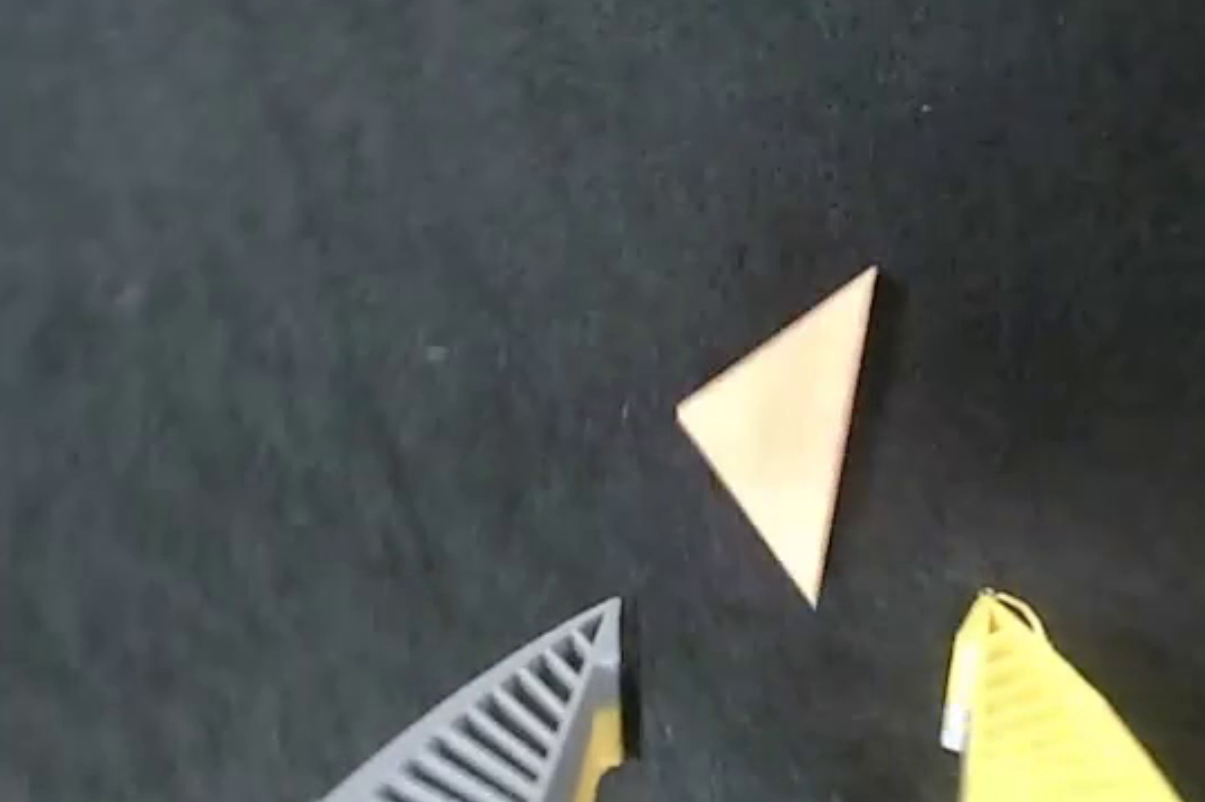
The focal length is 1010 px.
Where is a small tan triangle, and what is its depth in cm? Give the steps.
Position in the image: (788, 427)
Opposite edges: (678, 405), (847, 436)
Size in pixels = √((847 - 678)² + (436 - 405)²) = 172 px
Real size ≈ 2.5 cm
Depth = focal length · real size / size in pixels = 1010 · 2.5 / 172 = 14.7 cm
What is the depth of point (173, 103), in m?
0.156
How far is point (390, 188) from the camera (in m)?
0.152
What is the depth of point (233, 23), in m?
0.152
